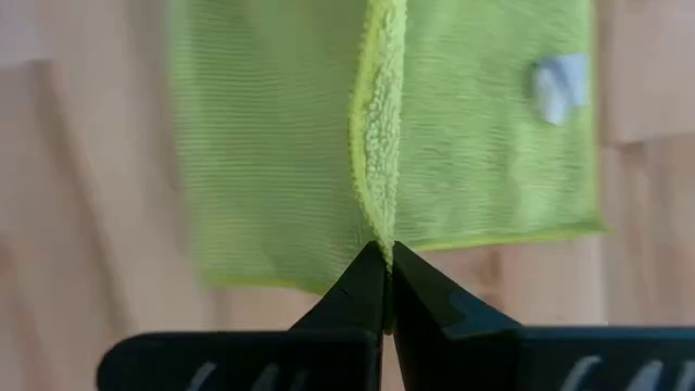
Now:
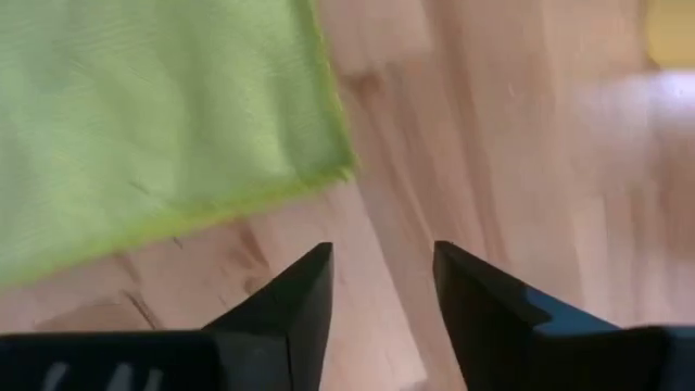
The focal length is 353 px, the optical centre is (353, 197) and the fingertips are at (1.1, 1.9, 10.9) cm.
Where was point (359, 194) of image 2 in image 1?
[600, 248]
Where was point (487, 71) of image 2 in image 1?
out of view
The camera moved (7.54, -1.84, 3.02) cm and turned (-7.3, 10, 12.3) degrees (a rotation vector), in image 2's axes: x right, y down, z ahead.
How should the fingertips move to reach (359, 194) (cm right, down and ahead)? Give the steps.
Match in image 1: (600, 248)
Lens distortion: small
With the camera's turn undone = (600, 248) rotated by (7.3, -10, -12.3) degrees = (518, 158)
Shift in x = 518 - 359 = 159 px
Pixels from centre = 518 - 353 = 165 px
Depth = (focal length * move right - pixels from centre * move ahead) / shift = (353 * 7.54 - 165 * 3.02) / 159 = (2661.62 - 498.3) / 159 = 2163.32 / 159 = 13.6 cm
Right of the camera = (x - centre x) * depth / focal length = (359 - 353) * 13.6 / 353 = 0.2 cm
Down from the camera = (y - centre y) * depth / focal length = (194 - 197) * 13.6 / 353 = -0.1 cm
Offset = (right, down, depth) - fingertips = (0.2, -0.1, 13.6) - (1.1, 1.9, 10.9) = (-0.9, -2.0, 2.7) cm
Between the fingers? no
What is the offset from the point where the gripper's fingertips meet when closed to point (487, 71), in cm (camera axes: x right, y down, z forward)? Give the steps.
Match in image 1: out of view, so can't triangulate
Estimated depth ≈ 13.4 cm
Right of the camera = (x - centre x) * depth / focal length = (487 - 353) * 13.4 / 353 = 5.1 cm
Down from the camera = (y - centre y) * depth / focal length = (71 - 197) * 13.4 / 353 = -4.8 cm
Offset = (right, down, depth) - fingertips = (5.1, -4.8, 13.4) - (1.1, 1.9, 10.9) = (4.0, -6.7, 2.5) cm
Between the fingers? no
